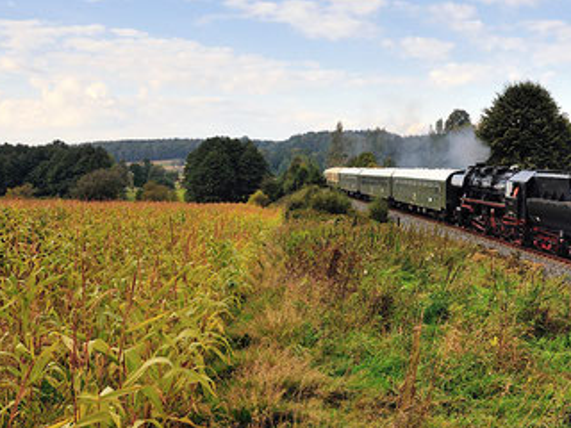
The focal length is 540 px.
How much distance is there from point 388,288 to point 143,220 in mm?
7979

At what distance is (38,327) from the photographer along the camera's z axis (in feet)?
16.7

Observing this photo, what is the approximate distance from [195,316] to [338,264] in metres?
5.76

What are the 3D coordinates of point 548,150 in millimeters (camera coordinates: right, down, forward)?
(20941, -4948, 40305)

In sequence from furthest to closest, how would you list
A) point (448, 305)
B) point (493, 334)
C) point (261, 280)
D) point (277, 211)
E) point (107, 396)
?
point (277, 211), point (261, 280), point (448, 305), point (493, 334), point (107, 396)

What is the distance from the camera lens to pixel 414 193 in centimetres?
3446

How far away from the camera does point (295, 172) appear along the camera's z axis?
224ft

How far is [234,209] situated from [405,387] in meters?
19.8

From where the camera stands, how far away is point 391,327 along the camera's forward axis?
8.11 metres

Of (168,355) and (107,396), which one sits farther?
(168,355)

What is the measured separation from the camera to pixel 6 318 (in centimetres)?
488

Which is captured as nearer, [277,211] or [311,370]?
[311,370]

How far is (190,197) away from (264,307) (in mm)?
64660

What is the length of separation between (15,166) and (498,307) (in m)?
51.0

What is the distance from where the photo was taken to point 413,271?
11974 mm

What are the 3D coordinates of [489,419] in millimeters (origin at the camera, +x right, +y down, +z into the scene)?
(1887, 1893, 4930)

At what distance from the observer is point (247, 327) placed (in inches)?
313

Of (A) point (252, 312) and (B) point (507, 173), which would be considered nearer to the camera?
(A) point (252, 312)

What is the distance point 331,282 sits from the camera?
33.6ft

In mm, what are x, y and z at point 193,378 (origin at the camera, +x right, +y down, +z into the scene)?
(-640, 1196, 4254)

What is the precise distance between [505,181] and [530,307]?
14.7 meters

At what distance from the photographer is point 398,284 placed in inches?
407

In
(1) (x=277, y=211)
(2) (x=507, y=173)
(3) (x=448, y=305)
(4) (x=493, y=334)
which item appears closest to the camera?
(4) (x=493, y=334)
